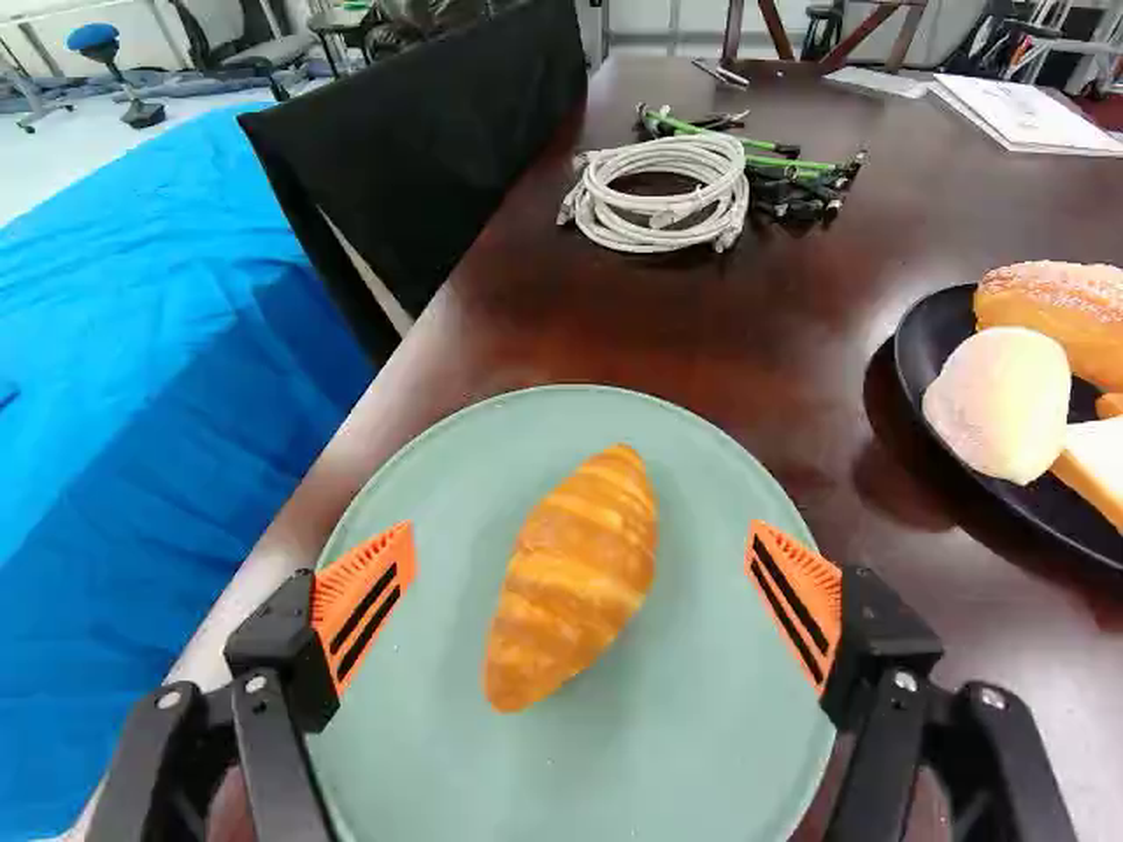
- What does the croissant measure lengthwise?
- 132 millimetres end to end.
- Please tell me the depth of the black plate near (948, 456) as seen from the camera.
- That's 265 millimetres.
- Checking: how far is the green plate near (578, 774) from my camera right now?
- Its depth is about 172 millimetres.
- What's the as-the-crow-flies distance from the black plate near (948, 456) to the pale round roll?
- My estimate is 49 millimetres.
